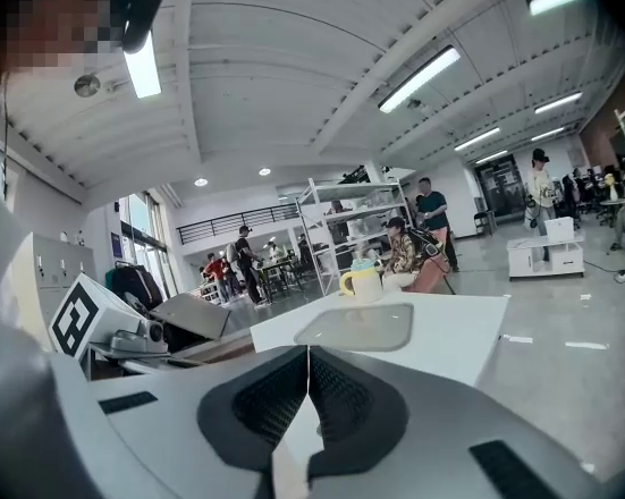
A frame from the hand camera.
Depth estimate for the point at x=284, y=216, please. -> 6.39 metres
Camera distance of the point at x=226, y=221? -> 6.09 metres
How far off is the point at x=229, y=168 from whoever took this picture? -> 2.34 metres
